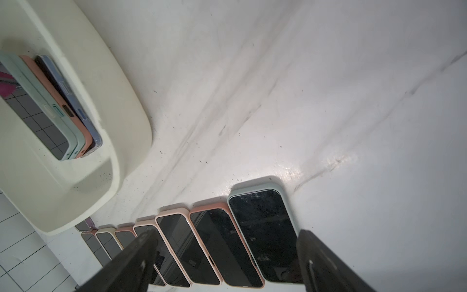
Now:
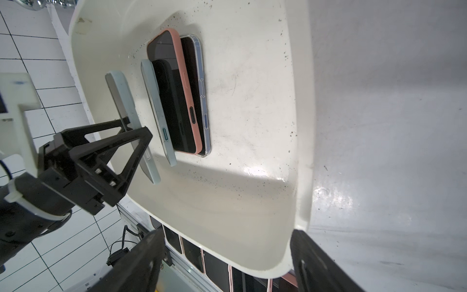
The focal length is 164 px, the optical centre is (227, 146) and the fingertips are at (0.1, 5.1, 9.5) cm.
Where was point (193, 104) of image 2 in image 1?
[65, 102]
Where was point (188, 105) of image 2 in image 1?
[60, 103]
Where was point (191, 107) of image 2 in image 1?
[64, 105]
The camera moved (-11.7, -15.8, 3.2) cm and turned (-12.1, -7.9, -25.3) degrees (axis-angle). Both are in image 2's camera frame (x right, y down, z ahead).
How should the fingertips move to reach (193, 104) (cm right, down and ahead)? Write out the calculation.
Match in image 1: (65, 102)
Lens distortion: small
Without the rotation = (65, 102) rotated by (12.1, 7.9, 25.3) degrees = (128, 7)
Disparity in y = 7 - 104 = -97 px
Pixels from centre = 7 - 146 = -139 px
Depth = (focal length * move down - pixels from centre * move ahead) / disparity = (164 * (-15.8) - (-139) * 3.2) / (-97) = (-2591.2 - (-444.8)) / (-97) = -2146.4 / (-97) = 22.1 cm
Right of the camera ~ -4.7 cm
Down from the camera ~ -5.3 cm
From the fingertips = (right, down, depth) - fingertips = (-4.7, -5.3, 22.1) - (0.1, 5.1, 9.5) = (-4.8, -10.4, 12.6) cm
Between the fingers? no
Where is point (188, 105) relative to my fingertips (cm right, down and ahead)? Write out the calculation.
Match in image 1: (60, 103)
Lens distortion: small
Without the rotation = (60, 103) rotated by (12.1, 7.9, 25.3) degrees = (124, 6)
Disparity in y = 6 - 105 = -99 px
Pixels from centre = 6 - 146 = -140 px
Depth = (focal length * move down - pixels from centre * move ahead) / disparity = (164 * (-15.8) - (-140) * 3.2) / (-99) = (-2591.2 - (-448)) / (-99) = -2143.2 / (-99) = 21.6 cm
Right of the camera ~ -5.2 cm
Down from the camera ~ -5.0 cm
From the fingertips = (right, down, depth) - fingertips = (-5.2, -5.0, 21.6) - (0.1, 5.1, 9.5) = (-5.3, -10.1, 12.1) cm
Between the fingers? no
